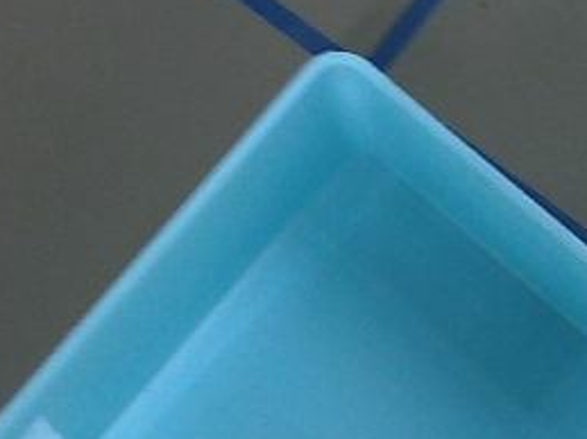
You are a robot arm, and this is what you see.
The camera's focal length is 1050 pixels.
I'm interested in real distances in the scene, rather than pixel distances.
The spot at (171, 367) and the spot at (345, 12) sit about 16.8 centimeters from each other.
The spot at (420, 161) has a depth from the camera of 39.4 centimeters.
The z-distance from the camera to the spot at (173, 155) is 45.4 centimeters.
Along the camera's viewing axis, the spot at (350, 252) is 43.3 centimeters out.
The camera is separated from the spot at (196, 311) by 41.9 centimeters.
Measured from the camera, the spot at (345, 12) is 45.2 centimeters away.
